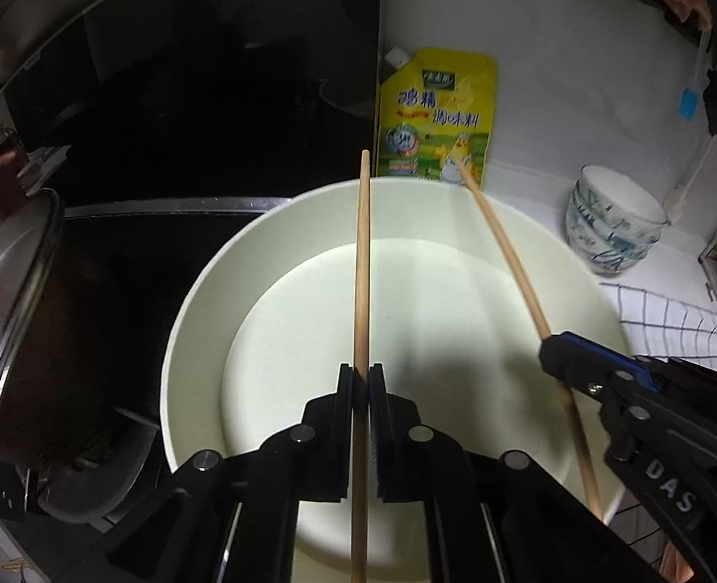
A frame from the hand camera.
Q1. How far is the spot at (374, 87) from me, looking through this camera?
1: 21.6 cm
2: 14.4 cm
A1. 1

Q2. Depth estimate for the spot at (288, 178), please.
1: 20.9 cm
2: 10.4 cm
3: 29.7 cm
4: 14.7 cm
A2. 3

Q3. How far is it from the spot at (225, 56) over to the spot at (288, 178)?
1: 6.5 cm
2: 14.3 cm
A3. 2

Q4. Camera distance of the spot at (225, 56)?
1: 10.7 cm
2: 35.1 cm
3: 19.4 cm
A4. 3

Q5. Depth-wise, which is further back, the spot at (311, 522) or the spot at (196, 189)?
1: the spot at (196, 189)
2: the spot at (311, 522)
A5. 1

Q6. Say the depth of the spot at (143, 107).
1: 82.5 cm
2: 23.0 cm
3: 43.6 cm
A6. 2

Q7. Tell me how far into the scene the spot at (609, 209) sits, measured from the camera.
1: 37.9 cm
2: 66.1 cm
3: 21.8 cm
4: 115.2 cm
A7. 3

